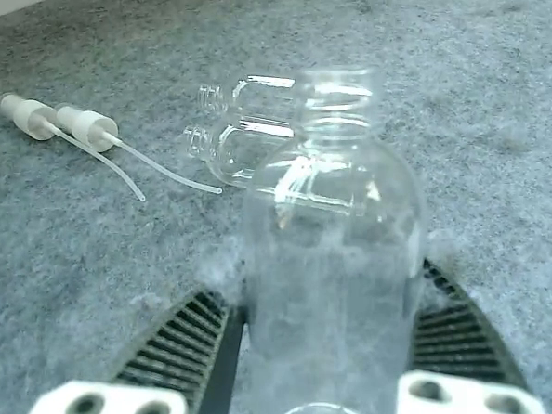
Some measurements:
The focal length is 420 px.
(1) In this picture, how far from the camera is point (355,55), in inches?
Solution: 13.2 in
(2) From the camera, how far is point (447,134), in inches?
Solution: 10.9 in
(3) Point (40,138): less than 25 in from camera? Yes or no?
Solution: yes
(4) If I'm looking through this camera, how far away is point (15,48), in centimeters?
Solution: 34.9 cm
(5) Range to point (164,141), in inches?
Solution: 10.9 in
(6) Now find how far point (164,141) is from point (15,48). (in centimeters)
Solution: 18.5 cm
